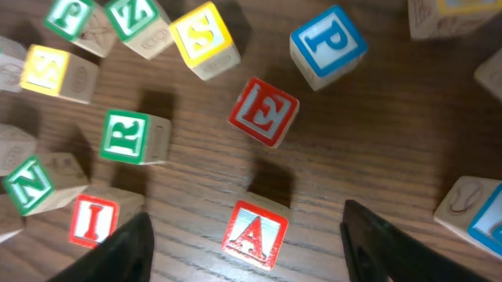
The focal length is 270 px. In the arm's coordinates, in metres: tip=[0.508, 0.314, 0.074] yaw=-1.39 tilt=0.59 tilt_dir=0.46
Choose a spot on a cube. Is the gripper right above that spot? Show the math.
Cube: pixel (75, 19)
Spot straight below the gripper: (255, 210)
Error right in the picture ≈ -0.117 m
Error up in the picture ≈ 0.117 m
Picture right, in the arm's axes = (cos(yaw), sin(yaw)) = (cos(-1.39), sin(-1.39)) = (0.180, -0.984)
Picture up, in the arm's axes = (-sin(yaw), cos(yaw)) = (0.984, 0.180)
Move = error right * picture right + error up * picture up = -0.117 * (0.180, -0.984) + 0.117 * (0.984, 0.180) = (0.094, 0.136) m
Goal = tip + move = (0.508, 0.314) + (0.094, 0.136) = (0.602, 0.450) m
Distance to move = sqrt(0.094^2 + 0.136^2) = 0.165 m
Lined up (within 0.02 m)? 0.165 >= 0.02, so no
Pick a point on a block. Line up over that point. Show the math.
Block: pixel (207, 48)
Spot straight below the gripper: (255, 210)
Error right in the picture ≈ -0.027 m
Error up in the picture ≈ 0.090 m
Picture right, in the arm's axes = (cos(yaw), sin(yaw)) = (cos(-1.39), sin(-1.39)) = (0.180, -0.984)
Picture up, in the arm's axes = (-sin(yaw), cos(yaw)) = (0.984, 0.180)
Move = error right * picture right + error up * picture up = -0.027 * (0.180, -0.984) + 0.090 * (0.984, 0.180) = (0.084, 0.043) m
Goal = tip + move = (0.508, 0.314) + (0.084, 0.043) = (0.592, 0.357) m
Distance to move = sqrt(0.084^2 + 0.043^2) = 0.094 m
Already lined up (within 0.02 m)? 0.094 >= 0.02, so no
